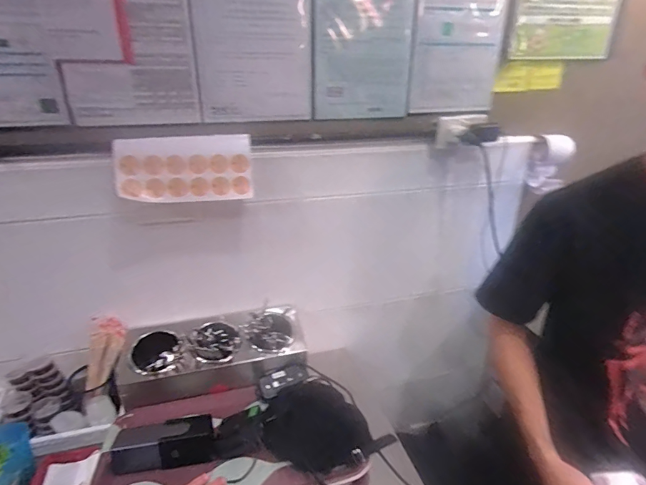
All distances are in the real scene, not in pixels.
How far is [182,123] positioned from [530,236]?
2.241 ft

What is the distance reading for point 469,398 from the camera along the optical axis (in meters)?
1.331

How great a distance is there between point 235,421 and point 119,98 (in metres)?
0.608

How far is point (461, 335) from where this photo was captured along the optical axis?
121.8 centimetres

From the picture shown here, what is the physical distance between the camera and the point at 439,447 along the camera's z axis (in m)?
1.373

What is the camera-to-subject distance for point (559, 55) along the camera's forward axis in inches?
38.57

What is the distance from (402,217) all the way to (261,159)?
0.405m

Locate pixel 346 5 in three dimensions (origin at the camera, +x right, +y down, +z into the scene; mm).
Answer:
(45, -462, 784)

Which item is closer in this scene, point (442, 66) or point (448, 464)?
point (442, 66)

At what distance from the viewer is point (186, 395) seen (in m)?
0.840

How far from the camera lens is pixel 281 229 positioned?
3.034 feet

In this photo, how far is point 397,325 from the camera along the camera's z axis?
1.146 meters

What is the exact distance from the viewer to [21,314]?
83.1 cm

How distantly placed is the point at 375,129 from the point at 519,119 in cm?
41.7

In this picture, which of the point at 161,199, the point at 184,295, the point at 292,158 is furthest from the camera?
the point at 184,295

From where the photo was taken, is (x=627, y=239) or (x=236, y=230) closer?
(x=627, y=239)

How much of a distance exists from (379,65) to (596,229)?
0.520 m

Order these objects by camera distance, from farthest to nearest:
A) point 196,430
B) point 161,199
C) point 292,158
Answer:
point 292,158, point 161,199, point 196,430

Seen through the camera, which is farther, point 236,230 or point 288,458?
point 236,230

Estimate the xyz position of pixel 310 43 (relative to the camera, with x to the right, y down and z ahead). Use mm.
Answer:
(-25, -405, 818)

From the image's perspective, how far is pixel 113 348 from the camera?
839 millimetres

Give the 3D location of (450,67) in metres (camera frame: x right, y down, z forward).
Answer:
(0.283, -0.388, 0.892)

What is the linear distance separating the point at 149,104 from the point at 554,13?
0.924 meters
